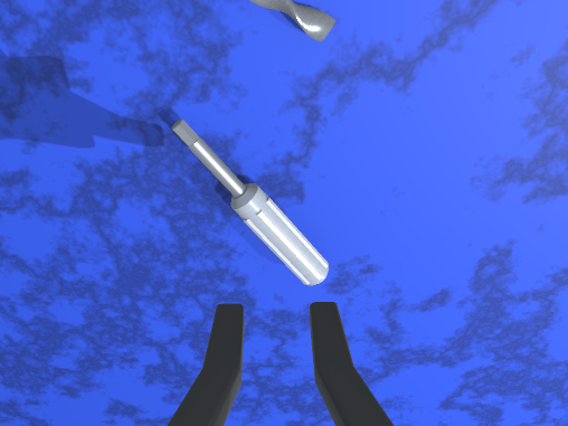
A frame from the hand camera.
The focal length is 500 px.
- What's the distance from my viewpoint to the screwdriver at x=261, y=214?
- approximately 8.6in
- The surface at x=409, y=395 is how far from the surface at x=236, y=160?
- approximately 8.0in
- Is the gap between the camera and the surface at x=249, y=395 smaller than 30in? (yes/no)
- yes
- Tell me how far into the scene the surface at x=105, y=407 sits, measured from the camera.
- approximately 12.8in
